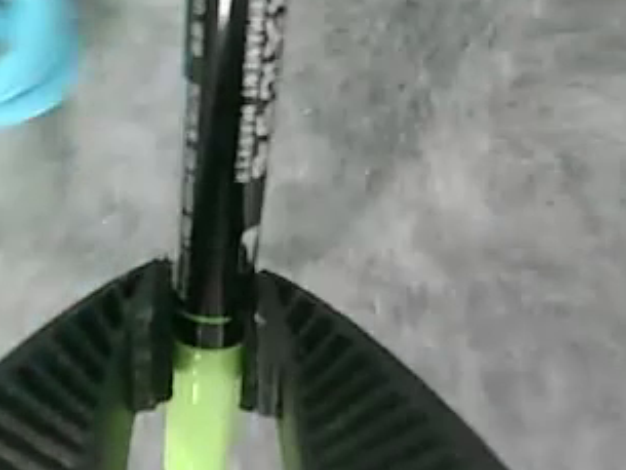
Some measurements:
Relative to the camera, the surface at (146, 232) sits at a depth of 163 millimetres.
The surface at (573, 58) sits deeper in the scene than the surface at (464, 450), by 48 millimetres.
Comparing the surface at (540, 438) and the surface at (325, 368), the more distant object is the surface at (540, 438).
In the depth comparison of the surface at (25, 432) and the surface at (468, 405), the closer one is the surface at (25, 432).
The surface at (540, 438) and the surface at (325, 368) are 89 millimetres apart.
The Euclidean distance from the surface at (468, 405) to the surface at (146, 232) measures 70 millimetres.
